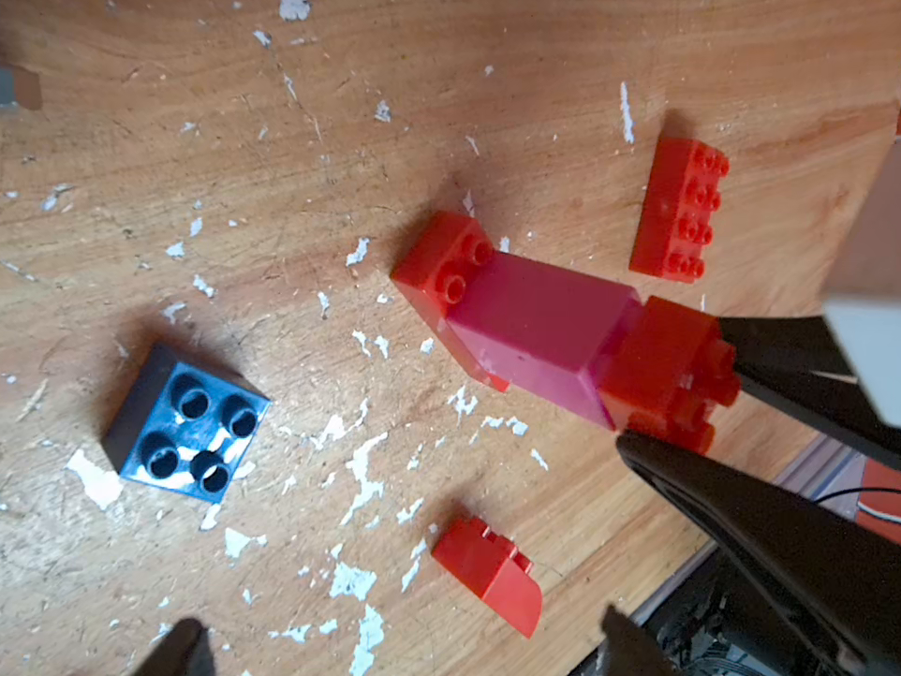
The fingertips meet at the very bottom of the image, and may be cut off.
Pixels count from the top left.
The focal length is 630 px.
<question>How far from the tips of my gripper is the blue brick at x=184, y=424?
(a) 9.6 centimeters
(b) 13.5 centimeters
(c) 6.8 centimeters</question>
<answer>a</answer>
